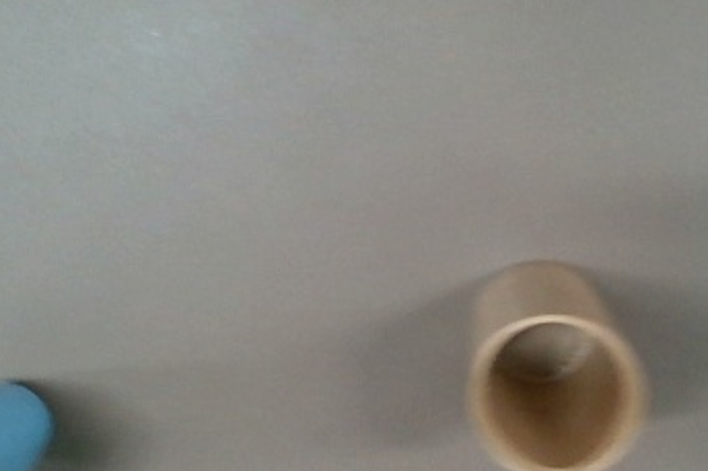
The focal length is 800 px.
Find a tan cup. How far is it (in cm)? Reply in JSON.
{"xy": [556, 383], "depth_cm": 47.8}
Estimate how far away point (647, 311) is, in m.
0.48
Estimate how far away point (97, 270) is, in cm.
49.6
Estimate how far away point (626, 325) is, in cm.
48.5
